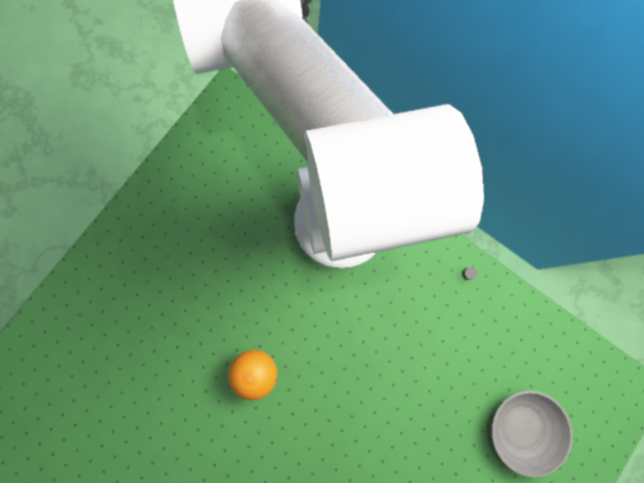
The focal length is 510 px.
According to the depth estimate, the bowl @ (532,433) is 76.9 cm from the camera.
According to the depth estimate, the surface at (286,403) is 76.0 cm from the camera.
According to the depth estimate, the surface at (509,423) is 76.9 cm from the camera.
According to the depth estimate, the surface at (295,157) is 80.7 cm from the camera.
